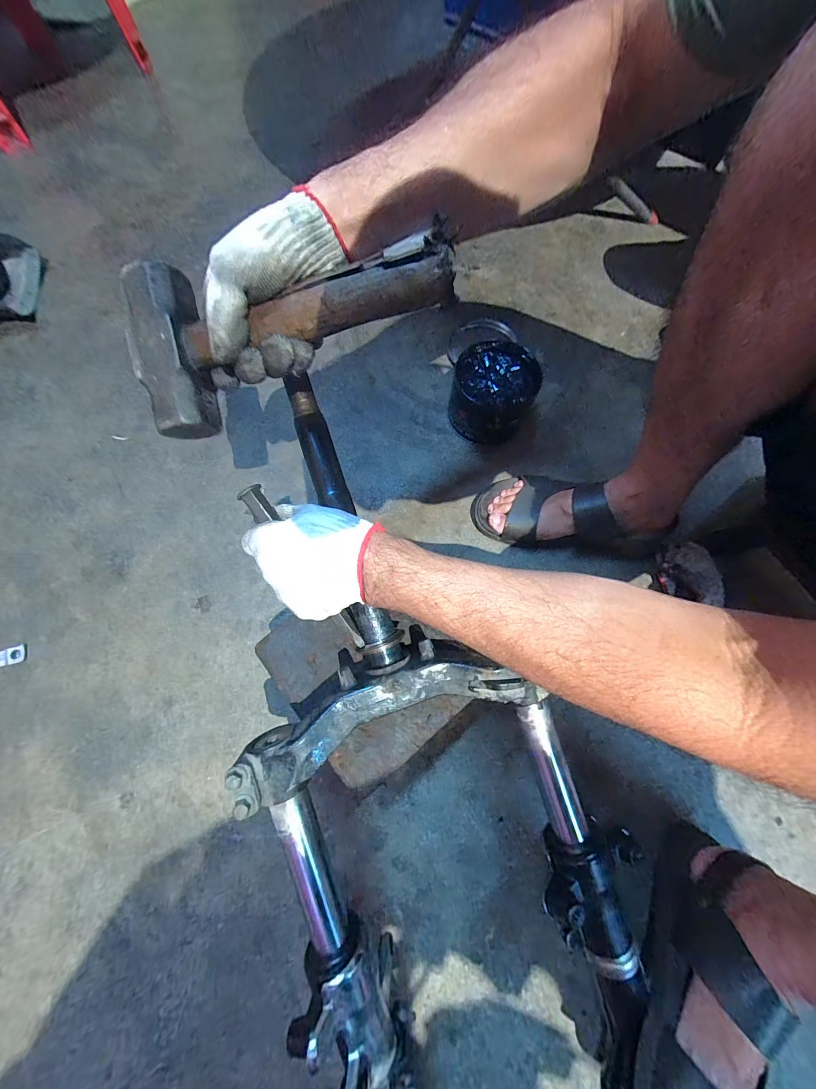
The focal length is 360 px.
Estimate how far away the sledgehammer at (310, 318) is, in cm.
27.3
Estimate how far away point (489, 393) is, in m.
0.53
